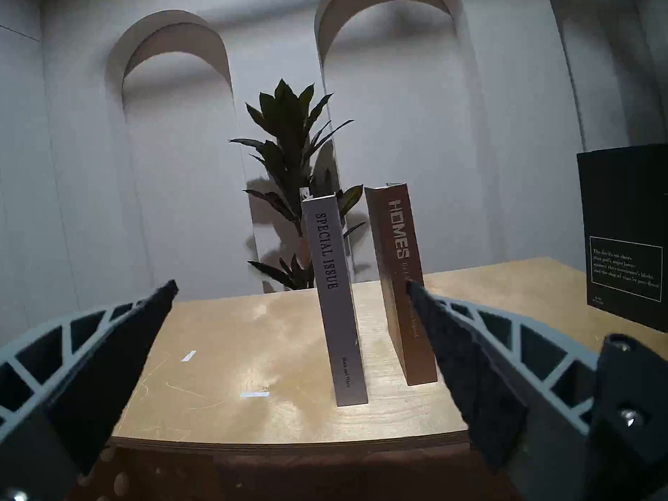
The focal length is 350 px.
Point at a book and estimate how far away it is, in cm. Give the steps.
Pixel: (319, 211)
Opposite edges: (318, 197), (355, 404)
Span in pixels = sqrt((355 - 318)**2 + (404 - 197)**2) = 210 px
True span ~ 27.2 cm
Distance = focal length * true span / span in pixels = 350 * 27.2 / 210 = 45.3 cm
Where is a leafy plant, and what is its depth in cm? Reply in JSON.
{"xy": [287, 115], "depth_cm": 152.4}
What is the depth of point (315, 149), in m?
1.666
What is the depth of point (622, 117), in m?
1.723
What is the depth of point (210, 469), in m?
0.741
